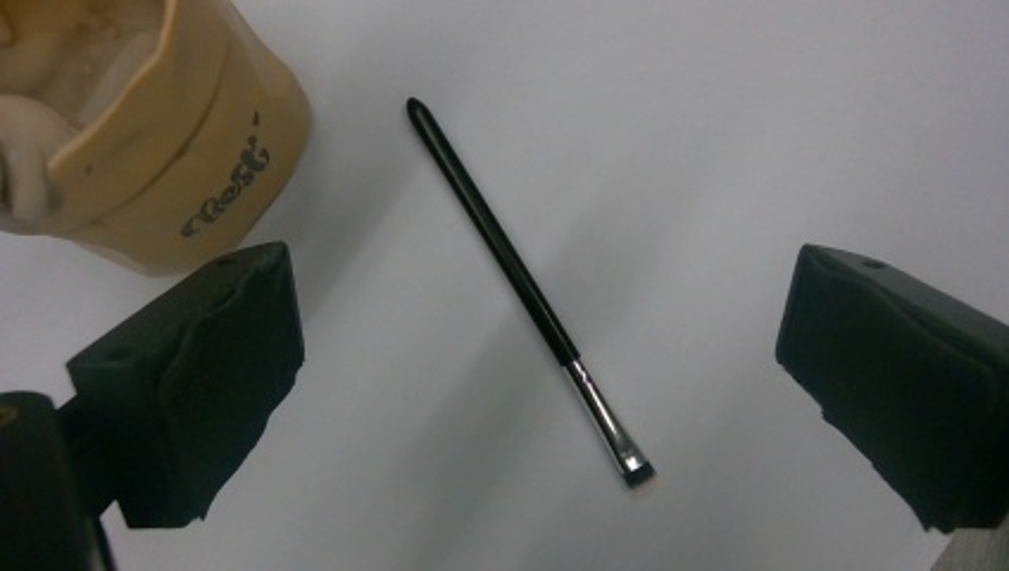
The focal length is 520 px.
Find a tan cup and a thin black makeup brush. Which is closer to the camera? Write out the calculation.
Tan cup: pixel (129, 117), depth ≈ 10.2 cm
Thin black makeup brush: pixel (524, 286), depth ≈ 17.2 cm
Compare the depths: 10.2 < 17.2
Answer: tan cup
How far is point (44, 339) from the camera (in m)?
0.17
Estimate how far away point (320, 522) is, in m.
0.17
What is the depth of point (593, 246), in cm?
17.4
